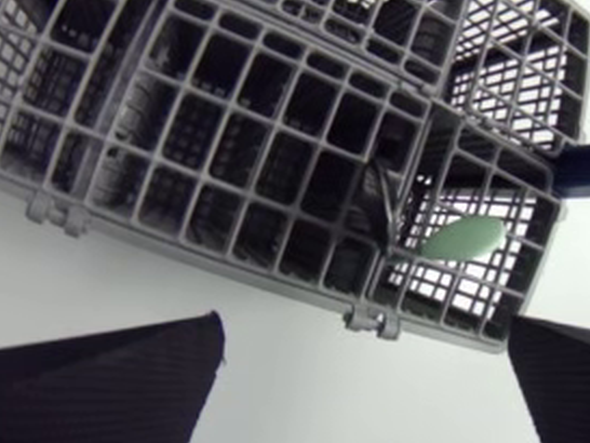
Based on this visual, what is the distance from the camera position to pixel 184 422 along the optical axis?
94mm

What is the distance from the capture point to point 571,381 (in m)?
0.076

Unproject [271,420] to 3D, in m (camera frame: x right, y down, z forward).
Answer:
(-0.016, 0.116, 0.270)

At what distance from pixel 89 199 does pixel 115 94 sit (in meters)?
0.031

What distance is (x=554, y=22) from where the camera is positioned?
174 millimetres

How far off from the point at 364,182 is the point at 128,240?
0.071m

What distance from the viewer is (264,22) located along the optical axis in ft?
0.438

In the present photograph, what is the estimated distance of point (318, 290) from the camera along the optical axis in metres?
0.145

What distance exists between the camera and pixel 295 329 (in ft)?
0.887

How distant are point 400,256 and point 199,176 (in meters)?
0.066

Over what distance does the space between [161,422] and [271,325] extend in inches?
7.28

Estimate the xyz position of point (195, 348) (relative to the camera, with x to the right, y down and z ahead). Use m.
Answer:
(-0.021, 0.027, 0.099)

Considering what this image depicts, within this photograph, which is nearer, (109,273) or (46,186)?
(46,186)

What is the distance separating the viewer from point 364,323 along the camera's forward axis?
0.149 metres

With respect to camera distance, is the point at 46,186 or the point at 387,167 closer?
the point at 46,186

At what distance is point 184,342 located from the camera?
0.095m

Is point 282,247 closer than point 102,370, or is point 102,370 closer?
point 102,370
